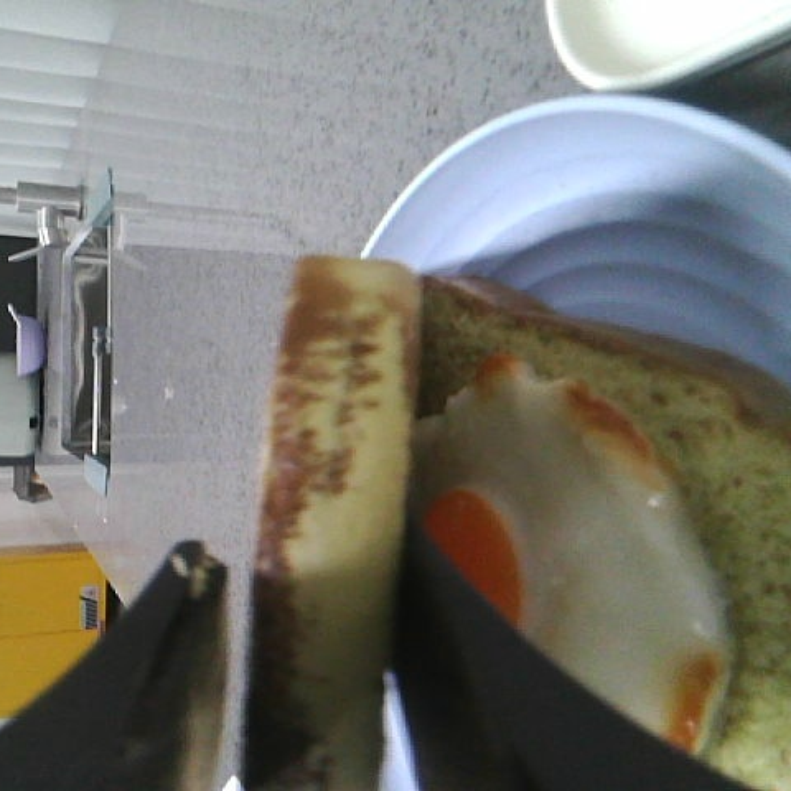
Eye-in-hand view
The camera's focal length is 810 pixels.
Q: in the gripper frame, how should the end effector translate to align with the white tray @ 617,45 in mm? Right 70 mm, up 76 mm.
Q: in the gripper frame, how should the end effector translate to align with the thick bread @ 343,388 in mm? Right 5 mm, up 33 mm.
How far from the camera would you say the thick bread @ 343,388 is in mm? About 103 mm.
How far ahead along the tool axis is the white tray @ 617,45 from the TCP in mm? About 98 mm.
